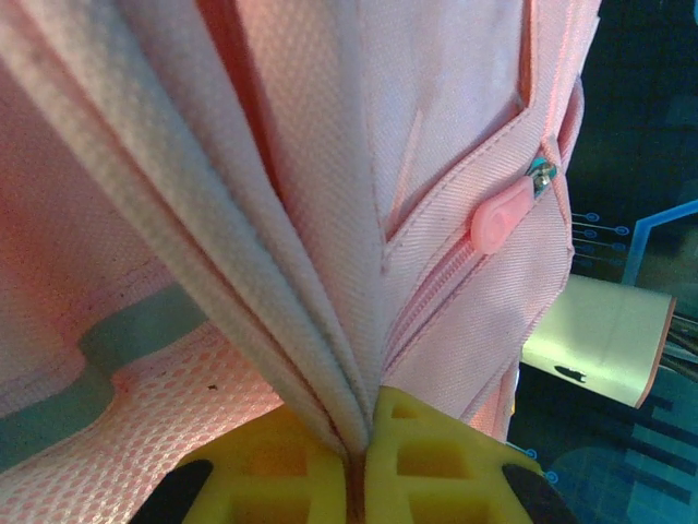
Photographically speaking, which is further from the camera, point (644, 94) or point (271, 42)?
point (644, 94)

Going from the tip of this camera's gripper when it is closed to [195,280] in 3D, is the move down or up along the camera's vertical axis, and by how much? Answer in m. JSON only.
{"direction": "up", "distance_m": 0.031}

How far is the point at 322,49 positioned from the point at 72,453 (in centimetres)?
9.1

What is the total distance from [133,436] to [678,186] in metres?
0.604

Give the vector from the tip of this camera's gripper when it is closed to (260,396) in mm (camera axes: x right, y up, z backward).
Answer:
(-21, 4, -2)

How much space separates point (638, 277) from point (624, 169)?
220 millimetres

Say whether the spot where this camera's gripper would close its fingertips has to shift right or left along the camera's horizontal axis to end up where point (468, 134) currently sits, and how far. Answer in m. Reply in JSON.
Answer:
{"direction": "right", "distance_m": 0.038}

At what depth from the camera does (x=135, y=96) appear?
5.3cm

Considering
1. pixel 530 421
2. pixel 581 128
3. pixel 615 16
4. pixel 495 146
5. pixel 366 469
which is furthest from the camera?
pixel 530 421

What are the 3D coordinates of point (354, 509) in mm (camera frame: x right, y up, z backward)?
(1, -40, -68)

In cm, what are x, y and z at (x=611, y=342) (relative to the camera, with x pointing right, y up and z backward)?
(32.5, -10.0, -52.1)

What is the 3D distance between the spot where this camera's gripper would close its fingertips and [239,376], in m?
0.027

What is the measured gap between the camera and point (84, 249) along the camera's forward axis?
8.0 cm

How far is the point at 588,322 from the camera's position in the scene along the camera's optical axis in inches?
21.41

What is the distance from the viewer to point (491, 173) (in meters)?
0.152

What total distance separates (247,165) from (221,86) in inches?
0.45

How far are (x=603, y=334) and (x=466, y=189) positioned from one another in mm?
490

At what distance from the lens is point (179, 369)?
0.301 feet

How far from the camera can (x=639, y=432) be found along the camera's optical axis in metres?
0.679

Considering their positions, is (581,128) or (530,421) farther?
(530,421)

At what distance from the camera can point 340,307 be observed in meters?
0.081

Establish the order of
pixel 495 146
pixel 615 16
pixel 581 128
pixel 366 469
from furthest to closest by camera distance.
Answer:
pixel 581 128
pixel 615 16
pixel 495 146
pixel 366 469

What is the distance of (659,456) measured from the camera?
65.4cm

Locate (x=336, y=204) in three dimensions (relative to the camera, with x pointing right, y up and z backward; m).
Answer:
(-0.002, 0.010, -0.077)

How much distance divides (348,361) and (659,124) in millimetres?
523

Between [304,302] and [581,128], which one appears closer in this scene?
[304,302]

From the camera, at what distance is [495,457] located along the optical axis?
6.4 centimetres
